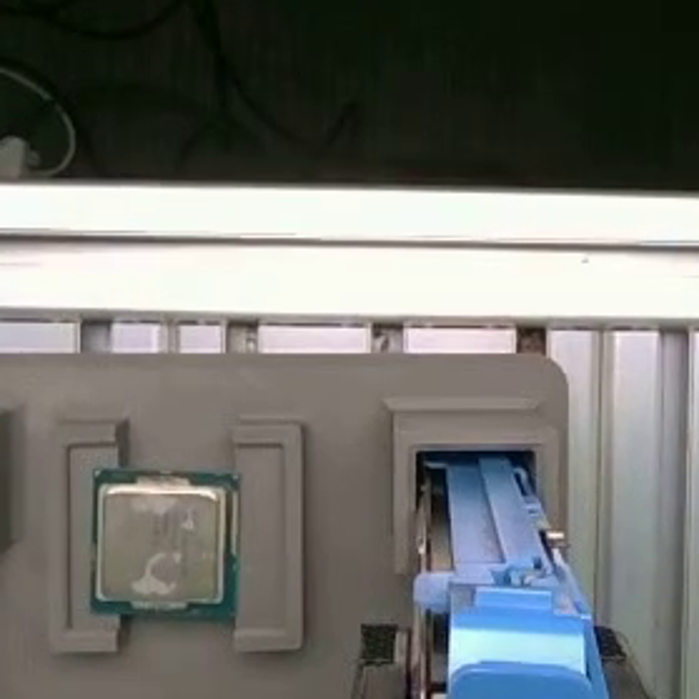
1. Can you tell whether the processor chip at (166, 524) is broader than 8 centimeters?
no
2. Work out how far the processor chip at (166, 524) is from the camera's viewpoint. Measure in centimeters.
That's 25.2 centimeters.
